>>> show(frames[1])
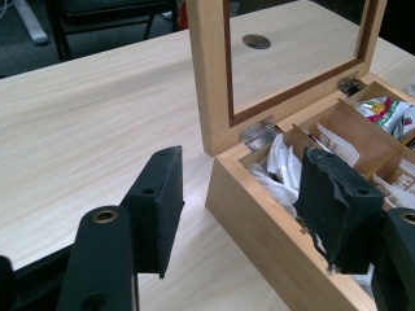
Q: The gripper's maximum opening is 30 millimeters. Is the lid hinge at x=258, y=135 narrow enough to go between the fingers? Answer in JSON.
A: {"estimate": true}
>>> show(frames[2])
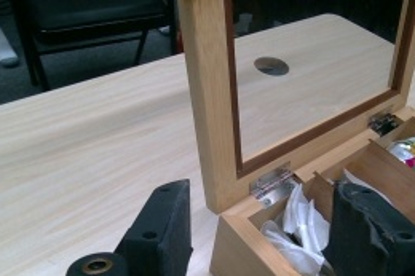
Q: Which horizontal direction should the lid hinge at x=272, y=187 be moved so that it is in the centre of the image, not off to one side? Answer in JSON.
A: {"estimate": "left"}
